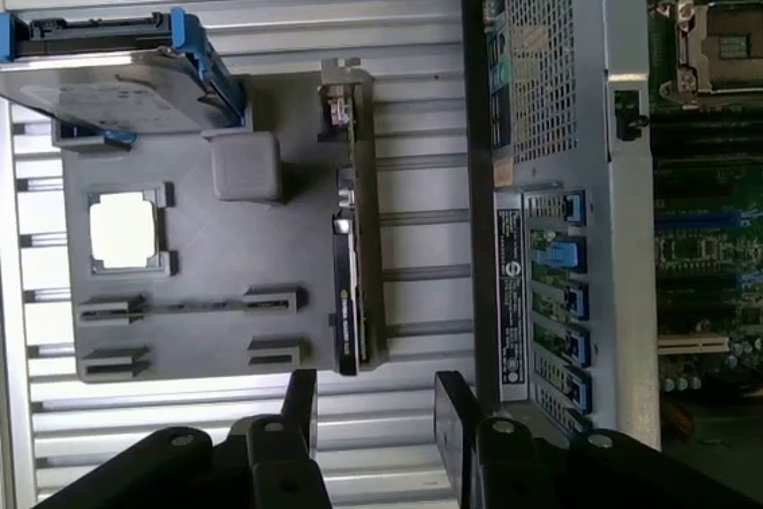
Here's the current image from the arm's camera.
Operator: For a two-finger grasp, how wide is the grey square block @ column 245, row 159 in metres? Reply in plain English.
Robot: 0.028 metres, roughly.
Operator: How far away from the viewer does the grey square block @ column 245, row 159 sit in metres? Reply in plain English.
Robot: That's 0.229 metres.
